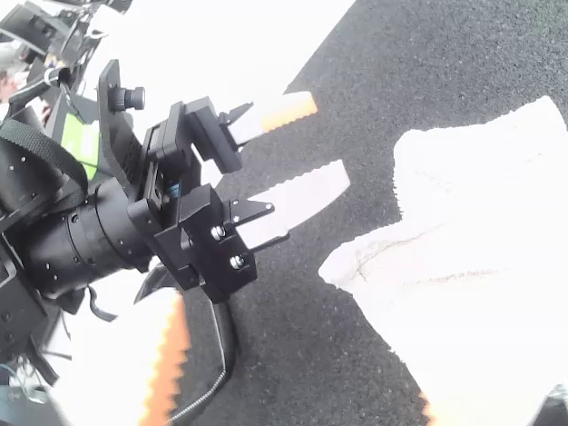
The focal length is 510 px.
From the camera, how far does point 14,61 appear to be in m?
2.375

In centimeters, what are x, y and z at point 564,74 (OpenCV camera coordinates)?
(15.0, -7.5, 21.8)

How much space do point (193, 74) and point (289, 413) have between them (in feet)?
1.651

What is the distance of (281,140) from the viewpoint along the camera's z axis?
415 mm

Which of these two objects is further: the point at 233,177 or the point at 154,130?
the point at 233,177

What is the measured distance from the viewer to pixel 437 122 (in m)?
0.285

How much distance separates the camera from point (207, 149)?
0.292 meters

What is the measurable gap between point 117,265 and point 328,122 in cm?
19.4

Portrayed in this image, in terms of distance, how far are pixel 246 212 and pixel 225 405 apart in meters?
0.208

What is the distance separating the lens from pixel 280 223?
0.747ft

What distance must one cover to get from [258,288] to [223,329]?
4.1 centimetres

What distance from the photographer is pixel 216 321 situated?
38.2 cm

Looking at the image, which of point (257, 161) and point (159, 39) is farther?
point (159, 39)

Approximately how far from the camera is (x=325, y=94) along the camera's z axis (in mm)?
387

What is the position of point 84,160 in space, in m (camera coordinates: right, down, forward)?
(-0.303, -0.081, 0.704)

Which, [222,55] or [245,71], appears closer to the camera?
[245,71]

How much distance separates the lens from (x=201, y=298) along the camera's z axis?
0.437 metres
